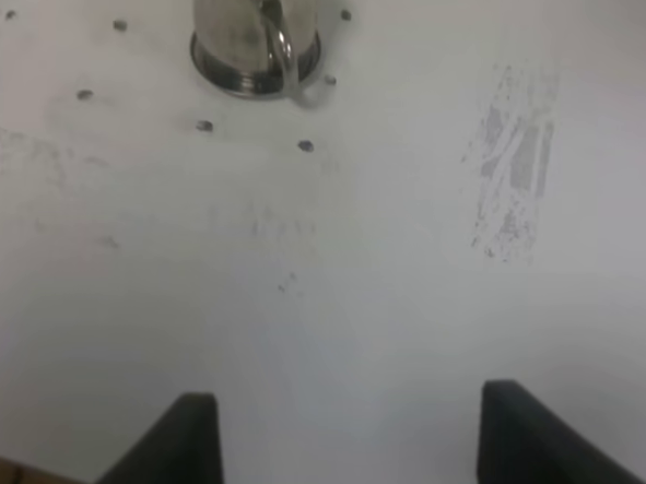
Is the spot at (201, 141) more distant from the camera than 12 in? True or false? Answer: True.
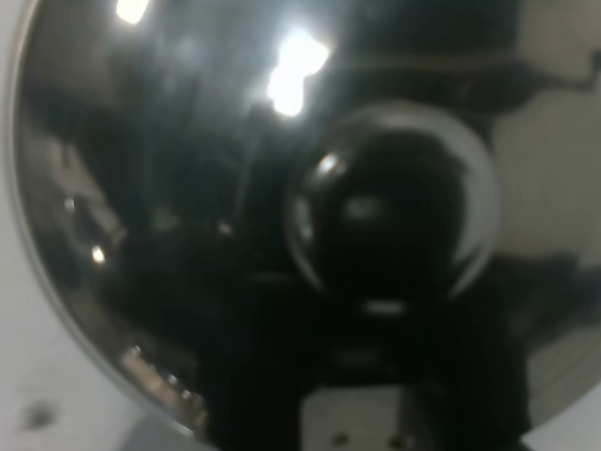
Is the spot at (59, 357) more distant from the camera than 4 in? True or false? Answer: True.
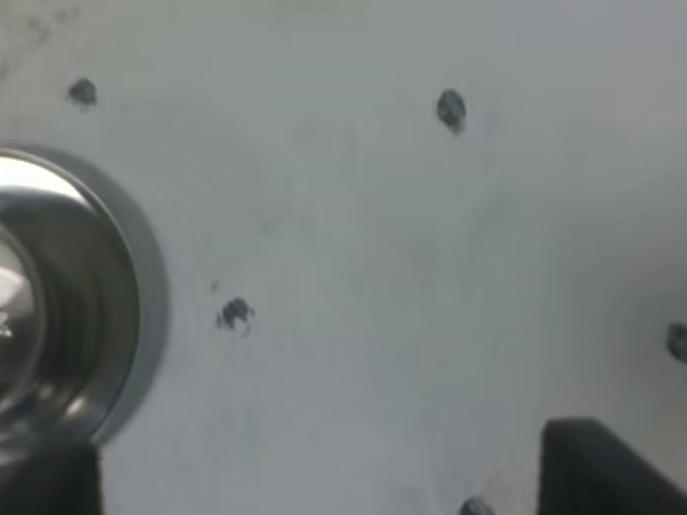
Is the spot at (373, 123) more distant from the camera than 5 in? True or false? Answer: True.
